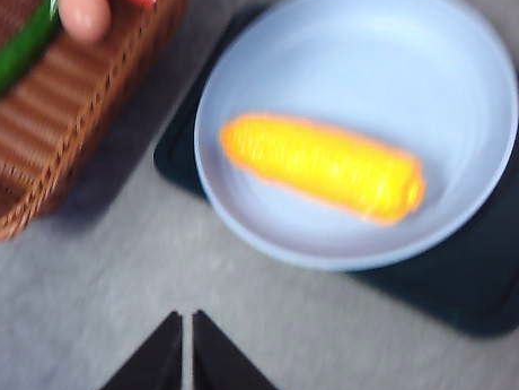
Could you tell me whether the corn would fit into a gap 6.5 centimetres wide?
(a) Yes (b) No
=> (a) Yes
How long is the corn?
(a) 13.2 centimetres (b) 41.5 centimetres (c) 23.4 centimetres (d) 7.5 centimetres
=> (a) 13.2 centimetres
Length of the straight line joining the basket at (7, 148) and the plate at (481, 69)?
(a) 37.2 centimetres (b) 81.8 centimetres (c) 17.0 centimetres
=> (a) 37.2 centimetres
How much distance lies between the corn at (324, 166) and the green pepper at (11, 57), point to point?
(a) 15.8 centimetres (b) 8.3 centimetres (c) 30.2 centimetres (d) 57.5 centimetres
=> (c) 30.2 centimetres
